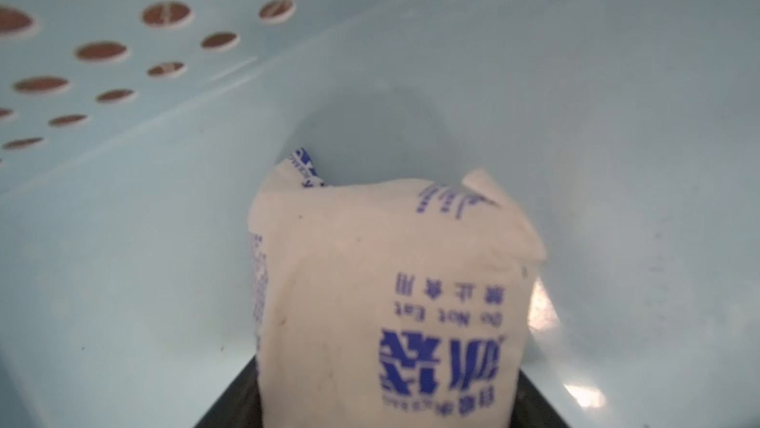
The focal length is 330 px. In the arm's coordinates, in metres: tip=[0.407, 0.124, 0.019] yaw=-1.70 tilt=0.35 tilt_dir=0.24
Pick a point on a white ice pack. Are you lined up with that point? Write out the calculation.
White ice pack: at (392, 317)
Where the gripper would land: (384, 343)
Gap right in the picture ≈ 0.005 m
Gap up in the picture ≈ 0.029 m
Picture right, in the arm's axes = (cos(yaw), sin(yaw)) = (cos(-1.70), sin(-1.70)) = (-0.129, -0.992)
Picture up, in the arm's axes = (-sin(yaw), cos(yaw)) = (0.992, -0.129)
Move = gap right × picture right + gap up × picture up = 0.005 × (-0.129, -0.992) + 0.029 × (0.992, -0.129) = (0.028, -0.009) m
New position = tip + move = (0.407, 0.124) + (0.028, -0.009) = (0.435, 0.115) m
Distance to move = √(0.028² + (-0.009)²) = 0.029 m
Lined up (within 0.02 m)? 0.029 ≥ 0.02, so no
